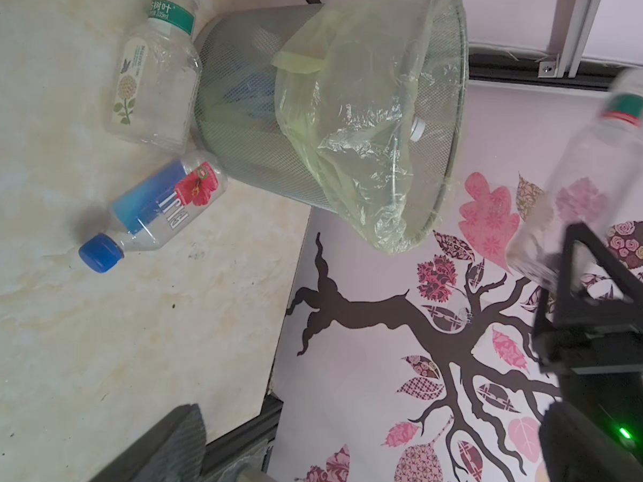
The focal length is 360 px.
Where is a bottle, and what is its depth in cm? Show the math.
Position in the image: (169, 200)
Endpoints: (134, 186), (169, 239)
Size in pixels = √((169 - 134)² + (239 - 186)²) = 64 px
Physical size ≈ 6.4 cm
Distance = focal length × physical size / size in pixels = 360 × 6.4 / 64 = 36.0 cm
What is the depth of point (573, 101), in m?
0.662
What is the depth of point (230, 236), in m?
0.543
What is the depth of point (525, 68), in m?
0.674
